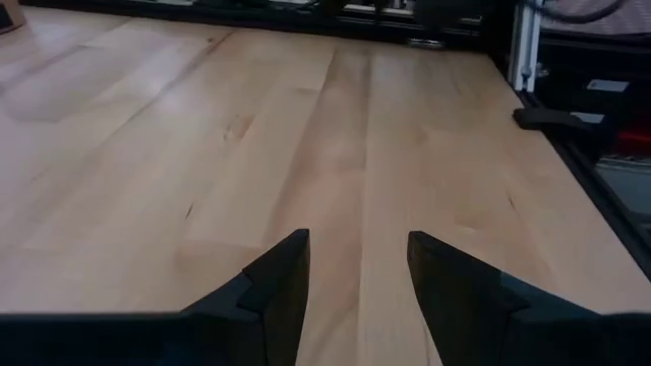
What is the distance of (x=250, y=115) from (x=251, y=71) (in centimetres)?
9.1

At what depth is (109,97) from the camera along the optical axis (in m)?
0.280

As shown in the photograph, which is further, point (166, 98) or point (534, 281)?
point (166, 98)

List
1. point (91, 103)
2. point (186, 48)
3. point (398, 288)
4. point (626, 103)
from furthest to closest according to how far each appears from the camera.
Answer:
1. point (626, 103)
2. point (186, 48)
3. point (91, 103)
4. point (398, 288)

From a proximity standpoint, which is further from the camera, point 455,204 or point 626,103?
point 626,103

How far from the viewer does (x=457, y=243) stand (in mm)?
179

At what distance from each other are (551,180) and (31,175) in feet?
1.112

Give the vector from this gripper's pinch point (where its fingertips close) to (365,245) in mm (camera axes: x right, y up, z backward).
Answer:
(10, -12, -65)

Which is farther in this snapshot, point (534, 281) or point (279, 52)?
point (279, 52)

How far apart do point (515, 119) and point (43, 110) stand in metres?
0.392

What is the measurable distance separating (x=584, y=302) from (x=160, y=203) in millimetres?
226

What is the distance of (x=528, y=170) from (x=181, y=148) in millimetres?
246

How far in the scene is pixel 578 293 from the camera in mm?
159

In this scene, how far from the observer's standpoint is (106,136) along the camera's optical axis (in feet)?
0.773

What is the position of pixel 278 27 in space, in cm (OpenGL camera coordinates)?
(-6.6, 21.0, -43.4)

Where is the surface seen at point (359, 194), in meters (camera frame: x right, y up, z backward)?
(0.020, -0.005, -0.204)

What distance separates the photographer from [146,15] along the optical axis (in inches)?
17.52

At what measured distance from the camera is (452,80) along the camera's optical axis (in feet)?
1.140

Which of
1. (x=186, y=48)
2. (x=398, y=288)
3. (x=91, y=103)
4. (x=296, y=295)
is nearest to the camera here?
(x=296, y=295)

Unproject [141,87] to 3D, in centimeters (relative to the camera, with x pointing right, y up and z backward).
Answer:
(-16.7, 8.9, -29.4)

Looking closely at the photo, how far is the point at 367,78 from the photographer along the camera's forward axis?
13.27 inches

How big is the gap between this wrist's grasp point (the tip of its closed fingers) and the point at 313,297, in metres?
0.054

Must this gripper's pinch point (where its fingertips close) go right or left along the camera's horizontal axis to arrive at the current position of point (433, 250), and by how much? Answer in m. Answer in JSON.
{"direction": "right", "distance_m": 0.018}

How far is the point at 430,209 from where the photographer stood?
19.7cm

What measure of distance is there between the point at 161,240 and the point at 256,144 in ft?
0.316

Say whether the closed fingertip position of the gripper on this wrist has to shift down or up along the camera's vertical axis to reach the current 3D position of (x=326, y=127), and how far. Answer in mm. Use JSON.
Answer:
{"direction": "up", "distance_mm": 65}

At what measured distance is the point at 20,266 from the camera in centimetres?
15.3
